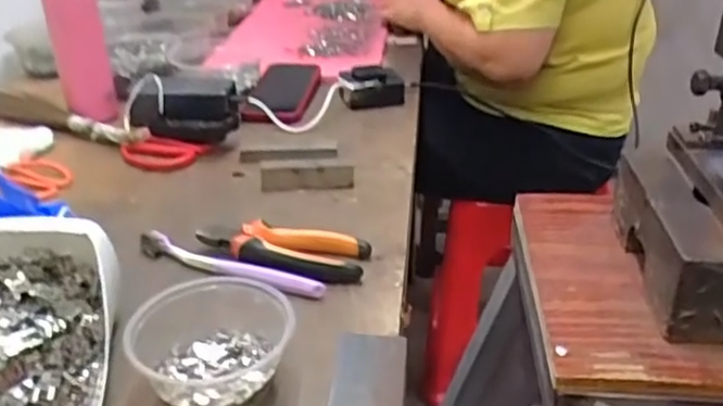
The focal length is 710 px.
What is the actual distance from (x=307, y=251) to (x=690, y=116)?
1523mm

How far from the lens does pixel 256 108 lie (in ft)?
2.89

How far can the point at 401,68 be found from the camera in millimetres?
1252

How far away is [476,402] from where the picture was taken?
0.92m

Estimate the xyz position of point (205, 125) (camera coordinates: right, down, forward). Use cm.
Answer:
(-18.2, -9.1, 82.5)

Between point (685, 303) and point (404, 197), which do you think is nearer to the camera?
point (685, 303)

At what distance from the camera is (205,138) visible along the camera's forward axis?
808 millimetres

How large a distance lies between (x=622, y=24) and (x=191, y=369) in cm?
89.1

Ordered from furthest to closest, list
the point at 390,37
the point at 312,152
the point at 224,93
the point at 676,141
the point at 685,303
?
the point at 390,37 → the point at 224,93 → the point at 312,152 → the point at 676,141 → the point at 685,303

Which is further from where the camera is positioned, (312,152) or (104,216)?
(312,152)

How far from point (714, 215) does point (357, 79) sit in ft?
1.61

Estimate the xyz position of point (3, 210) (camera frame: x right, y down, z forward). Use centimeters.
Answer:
(-28.7, 0.6, 56.7)

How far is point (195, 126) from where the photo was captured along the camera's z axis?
824 millimetres

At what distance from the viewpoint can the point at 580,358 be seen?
1.814 ft

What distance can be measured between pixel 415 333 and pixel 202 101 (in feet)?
2.93

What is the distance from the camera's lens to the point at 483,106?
44.49 inches

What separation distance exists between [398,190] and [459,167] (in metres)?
0.56

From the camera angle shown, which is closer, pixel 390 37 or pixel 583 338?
pixel 583 338

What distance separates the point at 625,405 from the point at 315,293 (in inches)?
10.05

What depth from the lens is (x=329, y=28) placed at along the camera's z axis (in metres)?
1.21

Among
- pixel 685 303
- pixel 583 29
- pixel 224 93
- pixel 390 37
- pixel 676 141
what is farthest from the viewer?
pixel 390 37

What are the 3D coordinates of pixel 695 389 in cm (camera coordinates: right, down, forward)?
(25.1, 14.0, 53.1)

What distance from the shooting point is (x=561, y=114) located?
3.702ft
